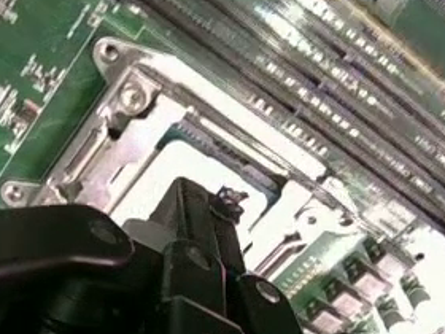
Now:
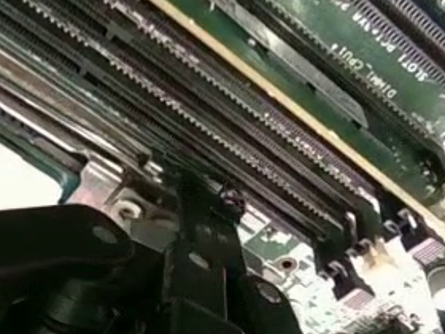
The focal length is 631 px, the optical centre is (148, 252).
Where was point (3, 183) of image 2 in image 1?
hidden
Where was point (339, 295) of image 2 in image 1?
out of view
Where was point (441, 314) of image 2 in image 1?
out of view
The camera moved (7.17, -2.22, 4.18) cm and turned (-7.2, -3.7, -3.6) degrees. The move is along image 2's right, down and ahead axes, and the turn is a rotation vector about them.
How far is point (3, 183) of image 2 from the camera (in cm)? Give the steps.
Same point in image 1: hidden, so can't triangulate
Depth by eye ~ 14.9 cm
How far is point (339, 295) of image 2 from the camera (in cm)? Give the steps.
Same point in image 1: out of view, so can't triangulate
Depth by eye ~ 14.8 cm
